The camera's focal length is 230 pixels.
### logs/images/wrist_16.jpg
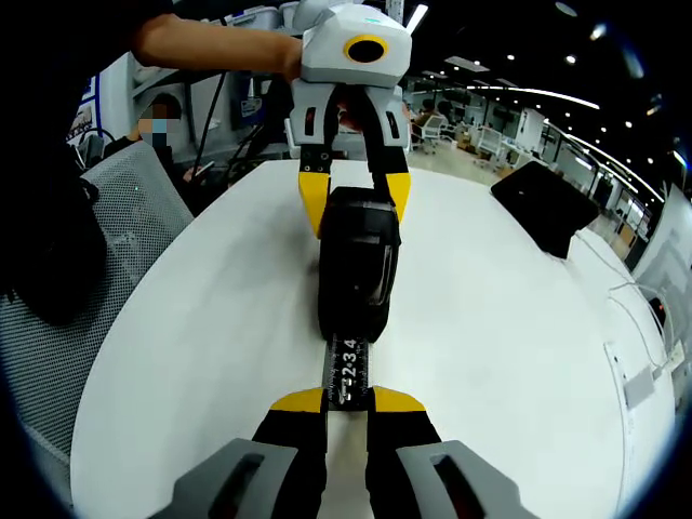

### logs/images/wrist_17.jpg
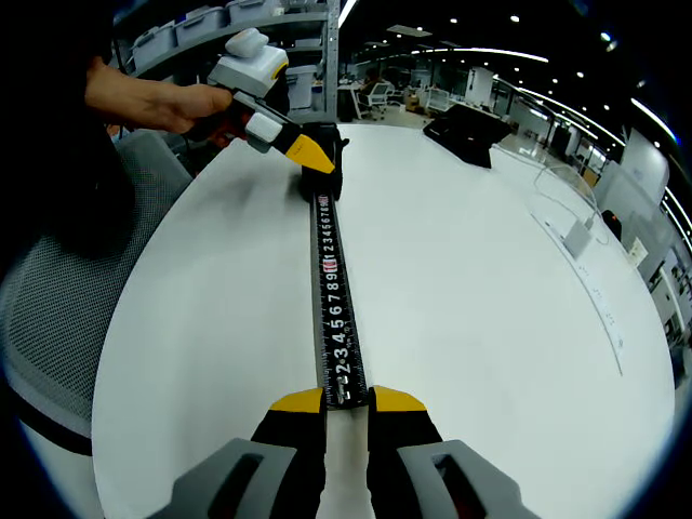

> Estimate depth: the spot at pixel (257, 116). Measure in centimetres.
17.5
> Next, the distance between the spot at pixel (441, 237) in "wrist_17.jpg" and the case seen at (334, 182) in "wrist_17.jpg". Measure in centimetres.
13.1
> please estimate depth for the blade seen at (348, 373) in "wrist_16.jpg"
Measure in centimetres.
12.5
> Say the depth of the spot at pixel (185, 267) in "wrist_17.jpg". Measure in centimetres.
18.6
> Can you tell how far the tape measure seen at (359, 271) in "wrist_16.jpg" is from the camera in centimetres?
12.8
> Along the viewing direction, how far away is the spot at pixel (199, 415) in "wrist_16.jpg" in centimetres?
10.5
